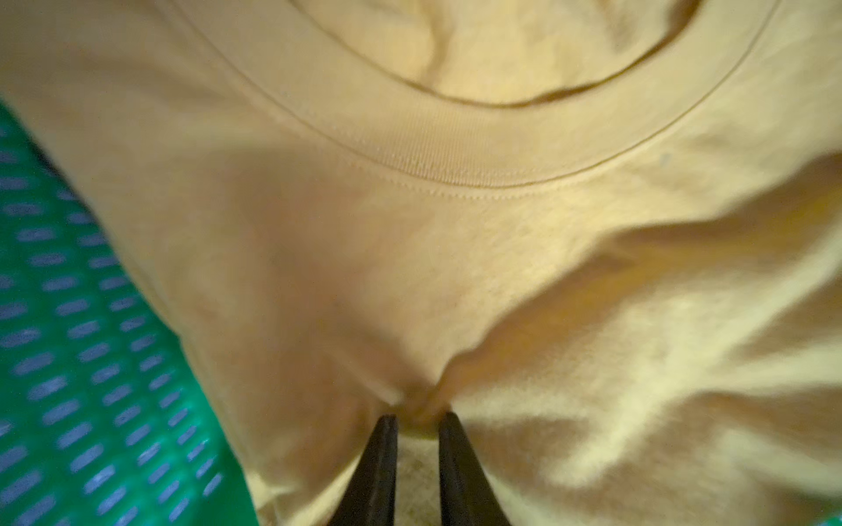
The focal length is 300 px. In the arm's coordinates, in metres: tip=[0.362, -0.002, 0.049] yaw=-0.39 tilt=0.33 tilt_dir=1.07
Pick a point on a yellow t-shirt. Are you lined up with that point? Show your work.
Yellow t-shirt: pixel (507, 211)
Spot straight below the gripper: (418, 424)
Offset right in the picture ≈ 0.029 m
Offset up in the picture ≈ 0.065 m
Picture right, in the arm's axes = (cos(yaw), sin(yaw)) = (cos(-0.39), sin(-0.39)) = (0.925, -0.380)
Picture up, in the arm's axes = (-sin(yaw), cos(yaw)) = (0.380, 0.925)
Move = offset right × picture right + offset up × picture up = 0.029 × (0.925, -0.380) + 0.065 × (0.380, 0.925) = (0.052, 0.049) m
Target = tip + move = (0.362, -0.002) + (0.052, 0.049) = (0.414, 0.047) m
Length of the move = √(0.052² + 0.049²) = 0.071 m
Lined up (within 0.02 m)? 0.071 ≥ 0.02, so no
